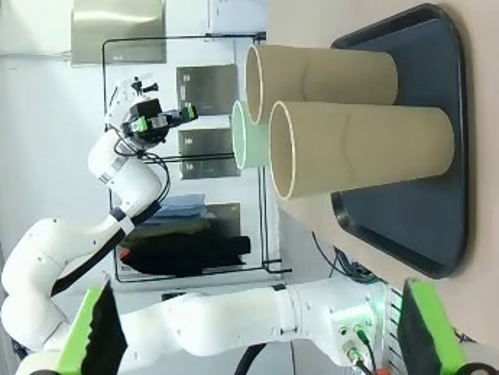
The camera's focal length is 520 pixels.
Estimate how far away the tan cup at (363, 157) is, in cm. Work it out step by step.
Physical size ≈ 6.8 cm
Opposite edges: (358, 107), (366, 186)
Size in the image = sqrt((366 - 358)^2 + (186 - 107)^2) = 79 px
Distance from the camera = focal length * physical size / size in the image = 520 * 6.8 / 79 = 44.8 cm
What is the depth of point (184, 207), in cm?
425.3
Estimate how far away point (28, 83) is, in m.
4.019
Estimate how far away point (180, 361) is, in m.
4.257
